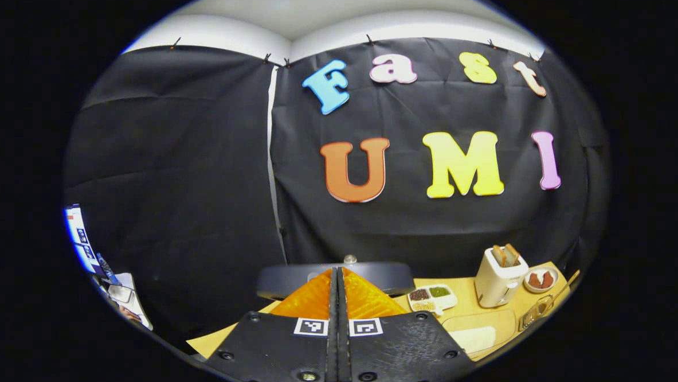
Out of the spot at pixel (352,77) and the spot at pixel (479,270), which one is the farther away? The spot at pixel (352,77).
Out of the spot at pixel (445,167) and the spot at pixel (305,166), which one is the farther away? The spot at pixel (305,166).
Out of the spot at pixel (363,244) and the spot at pixel (300,101), which one is the farther away? The spot at pixel (300,101).
